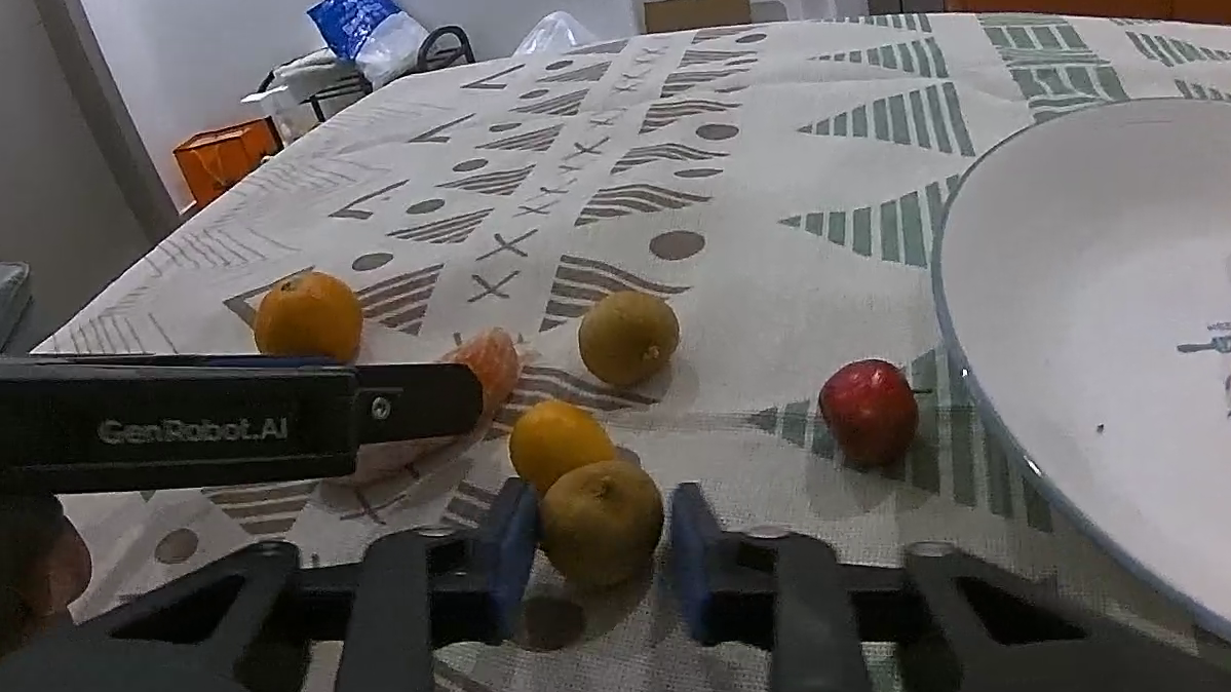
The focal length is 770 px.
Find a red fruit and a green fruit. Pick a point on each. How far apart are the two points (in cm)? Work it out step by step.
Red fruit: at (871, 408), depth ≈ 16.1 cm
Green fruit: at (631, 334), depth ≈ 20.6 cm
Offset across the image ≈ 5.4 cm
Depth offset = 20.6 - 16.1 = 4.5 cm
Total distance = sqrt(offset across the image^2 + depth offset^2) = sqrt(5.4^2 + 4.5^2) = 7.0 cm
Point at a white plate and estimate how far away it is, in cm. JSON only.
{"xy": [1087, 273], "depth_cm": 18.5}
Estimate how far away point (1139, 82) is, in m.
0.277
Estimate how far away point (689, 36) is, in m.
0.473
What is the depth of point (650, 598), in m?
0.155
